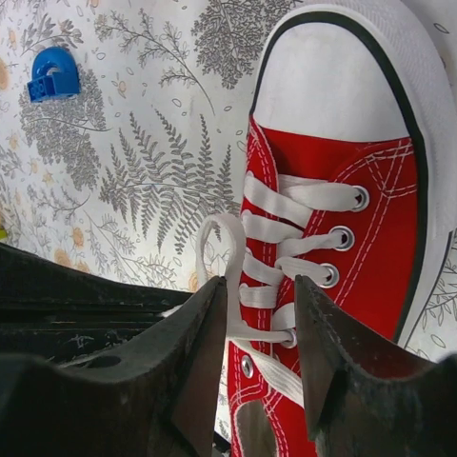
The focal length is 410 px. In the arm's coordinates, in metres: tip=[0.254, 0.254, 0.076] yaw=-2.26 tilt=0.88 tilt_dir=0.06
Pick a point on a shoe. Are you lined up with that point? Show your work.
Shoe: pixel (351, 207)
Spot straight below the gripper: (291, 268)
Gap right in the image: about 0.020 m
Gap up in the image: about 0.026 m
Image right, in the arm's axes = (cos(yaw), sin(yaw)) = (cos(-2.26), sin(-2.26)) = (-0.636, -0.772)
Image up, in the arm's axes = (-sin(yaw), cos(yaw)) = (0.772, -0.636)
Move = gap right * image right + gap up * image up = 0.020 * (-0.636, -0.772) + 0.026 * (0.772, -0.636) = (0.007, -0.032) m
Goal = tip + move = (0.254, 0.254) + (0.007, -0.032) = (0.261, 0.222) m
Length of the move = sqrt(0.007^2 + (-0.032)^2) = 0.033 m
Lined up (within 0.02 m)? 0.033 >= 0.02, so no
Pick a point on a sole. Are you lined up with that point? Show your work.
Sole: pixel (383, 23)
Spot straight below the gripper: (291, 268)
Gap right in the image: about 0.027 m
Gap up in the image: about 0.087 m
Image right, in the arm's axes = (cos(yaw), sin(yaw)) = (cos(-2.26), sin(-2.26)) = (-0.636, -0.772)
Image up, in the arm's axes = (-sin(yaw), cos(yaw)) = (0.772, -0.636)
Move = gap right * image right + gap up * image up = 0.027 * (-0.636, -0.772) + 0.087 * (0.772, -0.636) = (0.050, -0.076) m
Goal = tip + move = (0.254, 0.254) + (0.050, -0.076) = (0.304, 0.178) m
Length of the move = sqrt(0.050^2 + (-0.076)^2) = 0.091 m
Lined up (within 0.02 m)? 0.091 >= 0.02, so no
